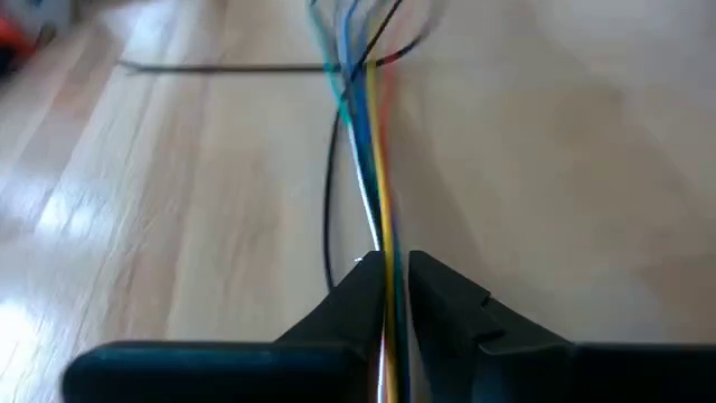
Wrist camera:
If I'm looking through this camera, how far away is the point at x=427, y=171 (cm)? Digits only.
14.0
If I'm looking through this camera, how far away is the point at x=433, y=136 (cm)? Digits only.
15.0
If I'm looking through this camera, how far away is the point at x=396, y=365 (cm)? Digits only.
9.8
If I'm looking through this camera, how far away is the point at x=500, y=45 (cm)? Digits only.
17.4
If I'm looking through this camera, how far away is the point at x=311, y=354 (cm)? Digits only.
3.4
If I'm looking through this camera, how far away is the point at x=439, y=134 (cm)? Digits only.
15.0
